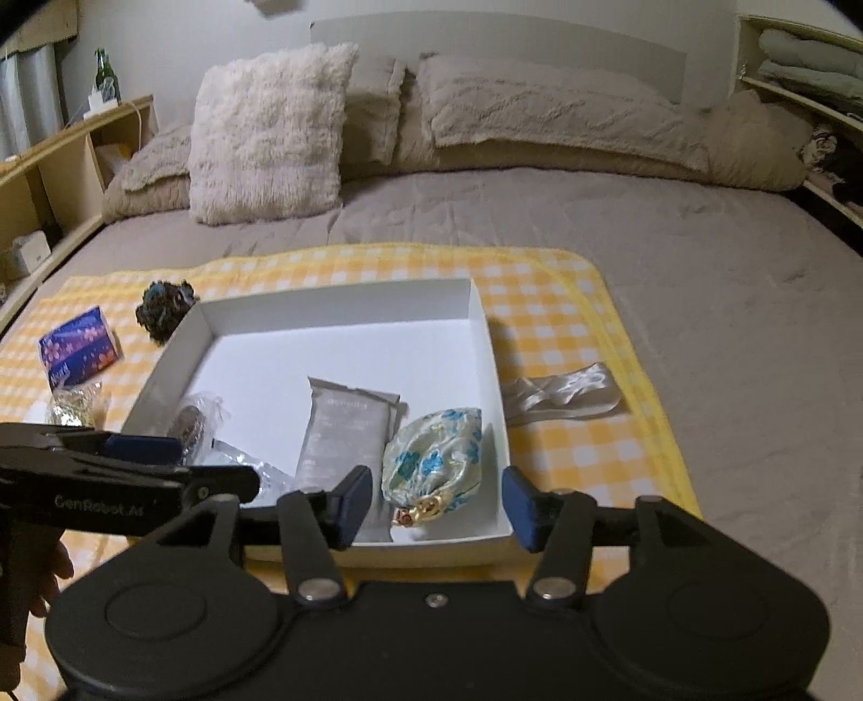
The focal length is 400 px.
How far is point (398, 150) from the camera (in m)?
0.77
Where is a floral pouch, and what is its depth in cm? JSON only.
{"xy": [434, 456], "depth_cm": 25.3}
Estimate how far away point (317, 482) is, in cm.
27.0
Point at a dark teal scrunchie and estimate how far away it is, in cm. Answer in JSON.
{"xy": [161, 310], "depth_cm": 42.5}
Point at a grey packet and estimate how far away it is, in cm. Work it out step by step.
Location: (345, 431)
Edge pixels: (299, 457), (382, 462)
Size in pixels = sqrt((382 - 299)^2 + (462 - 457)^2) = 83 px
True size ≈ 6.3 cm
Depth = focal length * true size / size in pixels = 400 * 6.3 / 83 = 30.4 cm
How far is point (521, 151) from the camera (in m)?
0.77
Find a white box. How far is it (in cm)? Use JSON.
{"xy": [335, 307], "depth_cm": 42.0}
